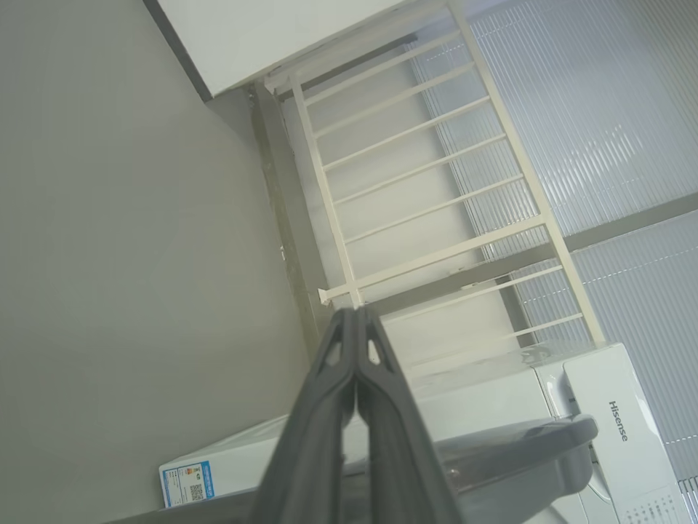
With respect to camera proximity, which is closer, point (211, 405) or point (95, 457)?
point (95, 457)

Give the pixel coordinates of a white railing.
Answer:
[409, 183]

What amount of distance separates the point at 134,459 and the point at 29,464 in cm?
16.4

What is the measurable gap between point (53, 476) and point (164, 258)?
17.42 inches

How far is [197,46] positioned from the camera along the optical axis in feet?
3.72

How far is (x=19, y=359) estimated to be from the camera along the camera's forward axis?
1.652 ft

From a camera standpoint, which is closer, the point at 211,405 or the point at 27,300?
the point at 27,300

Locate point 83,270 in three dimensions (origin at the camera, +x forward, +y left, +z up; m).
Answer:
(0.630, 0.467, -0.015)

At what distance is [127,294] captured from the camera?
0.69m

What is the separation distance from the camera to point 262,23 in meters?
1.11

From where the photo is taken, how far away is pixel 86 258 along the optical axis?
0.64 metres

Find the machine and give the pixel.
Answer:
(598, 407)

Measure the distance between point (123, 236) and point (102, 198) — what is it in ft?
0.28

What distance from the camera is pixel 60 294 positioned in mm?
584

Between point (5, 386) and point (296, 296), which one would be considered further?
point (296, 296)

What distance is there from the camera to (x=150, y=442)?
2.099 ft

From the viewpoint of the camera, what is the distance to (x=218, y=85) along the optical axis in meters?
1.19

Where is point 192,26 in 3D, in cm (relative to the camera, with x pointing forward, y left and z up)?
(110.6, 50.0, 75.1)

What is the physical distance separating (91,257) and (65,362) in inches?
7.58
